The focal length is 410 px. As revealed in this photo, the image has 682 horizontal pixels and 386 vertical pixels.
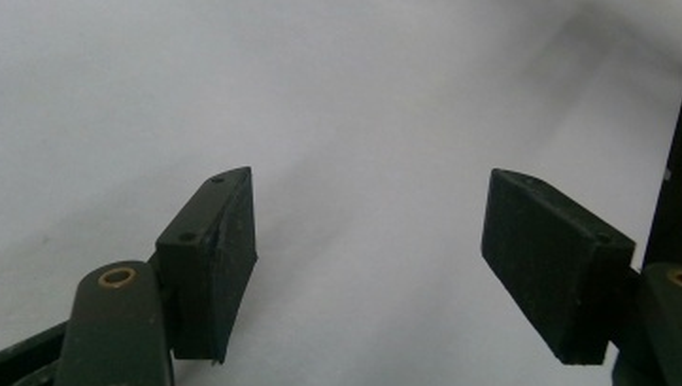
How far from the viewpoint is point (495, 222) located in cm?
10.2

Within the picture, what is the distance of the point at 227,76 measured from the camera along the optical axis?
6.35 inches

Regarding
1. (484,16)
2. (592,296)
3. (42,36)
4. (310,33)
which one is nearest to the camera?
(592,296)

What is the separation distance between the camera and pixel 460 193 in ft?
0.608

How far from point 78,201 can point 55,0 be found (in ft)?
0.262

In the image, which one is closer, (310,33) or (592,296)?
(592,296)

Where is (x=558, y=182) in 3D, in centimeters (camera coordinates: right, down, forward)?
(11.4, -0.5, 21.7)

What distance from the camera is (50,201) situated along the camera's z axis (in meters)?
0.117

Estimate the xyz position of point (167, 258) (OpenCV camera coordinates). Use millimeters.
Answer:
(-29, 11, 68)

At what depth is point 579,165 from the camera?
23.1 centimetres

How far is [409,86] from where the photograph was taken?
7.95 inches

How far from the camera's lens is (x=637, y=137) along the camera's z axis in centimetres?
27.0

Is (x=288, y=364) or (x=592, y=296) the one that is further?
(x=288, y=364)

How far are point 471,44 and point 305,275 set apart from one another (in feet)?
0.572

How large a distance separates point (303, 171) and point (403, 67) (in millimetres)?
86

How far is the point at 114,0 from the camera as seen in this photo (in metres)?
0.154

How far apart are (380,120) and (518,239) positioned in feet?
0.344

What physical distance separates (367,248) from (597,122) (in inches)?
7.61

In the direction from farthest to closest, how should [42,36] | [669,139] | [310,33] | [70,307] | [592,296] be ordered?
[669,139] → [310,33] → [42,36] → [70,307] → [592,296]

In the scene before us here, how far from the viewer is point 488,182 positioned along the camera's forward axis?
196 millimetres

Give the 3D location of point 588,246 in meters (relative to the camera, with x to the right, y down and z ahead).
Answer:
(0.042, 0.009, 0.070)

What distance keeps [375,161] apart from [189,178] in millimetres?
75

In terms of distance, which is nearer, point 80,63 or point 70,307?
point 70,307
